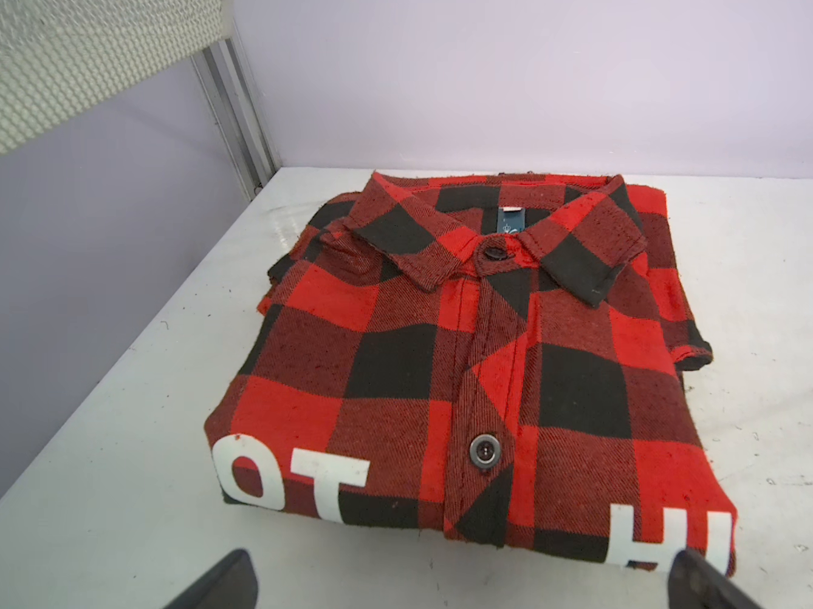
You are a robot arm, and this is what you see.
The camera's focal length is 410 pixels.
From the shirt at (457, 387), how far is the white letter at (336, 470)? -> 5.5 cm
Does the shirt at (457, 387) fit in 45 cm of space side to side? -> yes
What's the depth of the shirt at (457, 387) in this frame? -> 16.7 cm
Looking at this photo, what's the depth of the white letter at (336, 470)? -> 15.5 cm
